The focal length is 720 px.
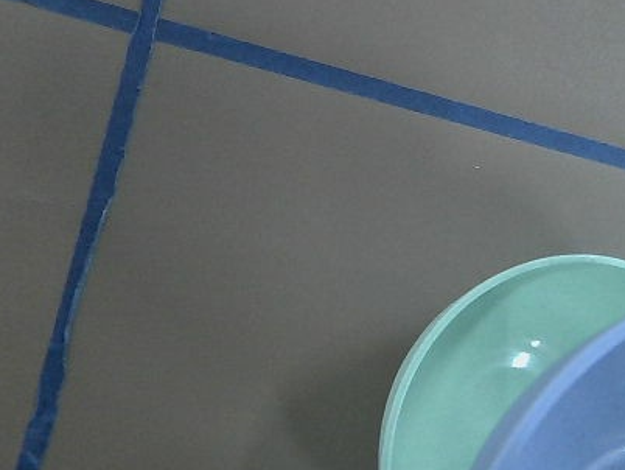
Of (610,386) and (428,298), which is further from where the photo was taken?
(428,298)

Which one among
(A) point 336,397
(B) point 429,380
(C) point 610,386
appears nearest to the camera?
(C) point 610,386

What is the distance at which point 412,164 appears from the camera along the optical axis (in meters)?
0.32

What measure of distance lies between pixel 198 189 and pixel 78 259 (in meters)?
0.05

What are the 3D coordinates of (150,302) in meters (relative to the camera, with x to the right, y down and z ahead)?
(-0.065, 0.027, 0.301)

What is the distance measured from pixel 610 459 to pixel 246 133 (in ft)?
0.63

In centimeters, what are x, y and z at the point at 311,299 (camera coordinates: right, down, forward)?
(0.0, 2.7, 30.8)

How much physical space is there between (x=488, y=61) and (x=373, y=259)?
0.10 m

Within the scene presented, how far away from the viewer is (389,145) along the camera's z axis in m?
0.32

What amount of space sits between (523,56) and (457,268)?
103 mm

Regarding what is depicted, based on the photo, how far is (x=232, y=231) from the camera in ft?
1.00

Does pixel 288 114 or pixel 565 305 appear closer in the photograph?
pixel 565 305

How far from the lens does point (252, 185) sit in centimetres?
30.8

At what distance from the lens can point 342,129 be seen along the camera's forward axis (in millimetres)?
313

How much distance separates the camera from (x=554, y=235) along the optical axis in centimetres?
32.3

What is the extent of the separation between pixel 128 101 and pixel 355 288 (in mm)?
121

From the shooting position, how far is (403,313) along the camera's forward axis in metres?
0.31

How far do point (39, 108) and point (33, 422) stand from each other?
0.408 feet

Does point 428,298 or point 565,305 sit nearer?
point 565,305

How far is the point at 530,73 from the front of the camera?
0.33m

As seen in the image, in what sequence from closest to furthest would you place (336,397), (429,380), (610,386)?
1. (610,386)
2. (429,380)
3. (336,397)

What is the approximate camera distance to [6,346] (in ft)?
0.97

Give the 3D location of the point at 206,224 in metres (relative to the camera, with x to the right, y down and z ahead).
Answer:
(-0.044, -0.004, 0.305)
